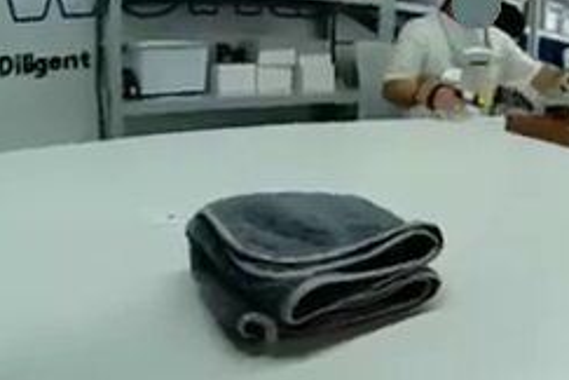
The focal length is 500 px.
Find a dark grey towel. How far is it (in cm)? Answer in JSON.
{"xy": [289, 263], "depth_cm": 36.8}
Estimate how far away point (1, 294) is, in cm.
39.9
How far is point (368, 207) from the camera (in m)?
0.478
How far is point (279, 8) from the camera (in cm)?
299.2
